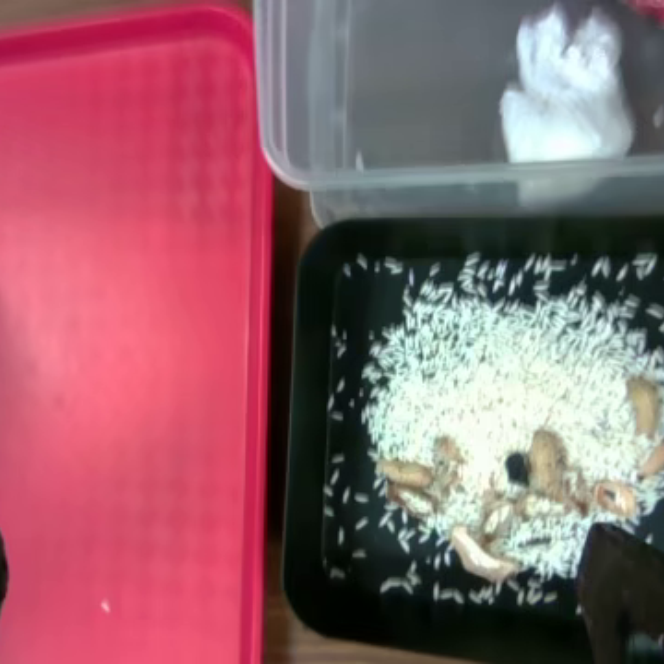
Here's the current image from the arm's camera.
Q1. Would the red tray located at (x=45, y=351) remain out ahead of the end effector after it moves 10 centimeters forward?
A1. yes

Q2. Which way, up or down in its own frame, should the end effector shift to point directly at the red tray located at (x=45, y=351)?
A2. down

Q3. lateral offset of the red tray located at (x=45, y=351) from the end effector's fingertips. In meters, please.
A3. left: 0.146 meters

